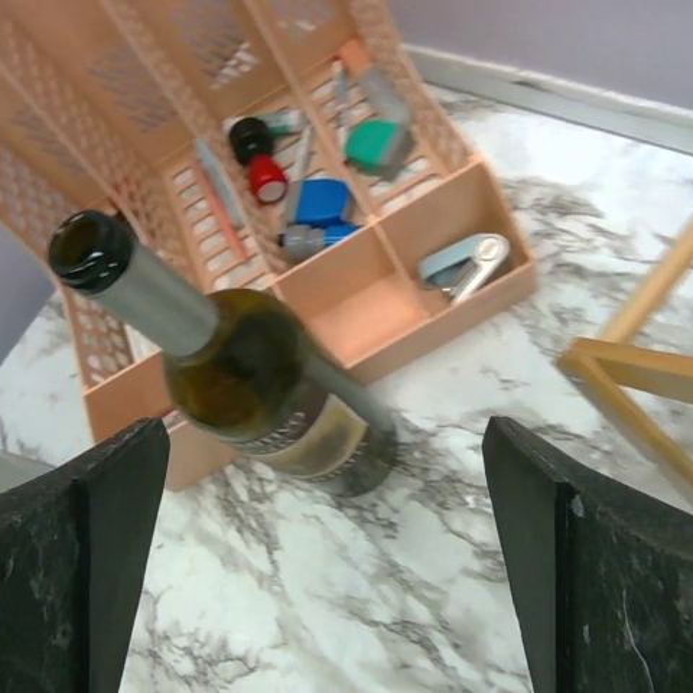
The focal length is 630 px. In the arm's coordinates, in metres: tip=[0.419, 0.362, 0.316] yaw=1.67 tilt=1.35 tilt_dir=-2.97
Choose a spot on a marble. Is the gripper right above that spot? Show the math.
Marble: pixel (314, 592)
Spot straight below the gripper: (487, 575)
Gap right in the picture ≈ -0.119 m
Gap up in the picture ≈ -0.005 m
Picture right, in the arm's axes = (cos(yaw), sin(yaw)) = (cos(1.67), sin(1.67)) = (-0.099, 0.995)
Picture up, in the arm's axes = (-sin(yaw), cos(yaw)) = (-0.995, -0.099)
Move = gap right * picture right + gap up * picture up = -0.119 * (-0.099, 0.995) + (-0.005) * (-0.995, -0.099) = (0.017, -0.118) m
Goal = tip + move = (0.419, 0.362) + (0.017, -0.118) = (0.436, 0.244) m
Length of the move = sqrt(0.017^2 + (-0.118)^2) = 0.119 m
Lined up (within 0.02 m)? 0.119 >= 0.02, so no
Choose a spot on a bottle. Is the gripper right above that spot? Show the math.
Bottle: pixel (259, 389)
Spot straight below the gripper: (487, 575)
Gap right in the picture ≈ -0.068 m
Gap up in the picture ≈ 0.060 m
Picture right, in the arm's axes = (cos(yaw), sin(yaw)) = (cos(1.67), sin(1.67)) = (-0.099, 0.995)
Picture up, in the arm's axes = (-sin(yaw), cos(yaw)) = (-0.995, -0.099)
Move = gap right * picture right + gap up * picture up = -0.068 * (-0.099, 0.995) + 0.060 * (-0.995, -0.099) = (-0.053, -0.074) m
Goal = tip + move = (0.419, 0.362) + (-0.053, -0.074) = (0.366, 0.288) m
Length of the move = sqrt((-0.053)^2 + (-0.074)^2) = 0.091 m
Lined up (within 0.02 m)? 0.091 >= 0.02, so no
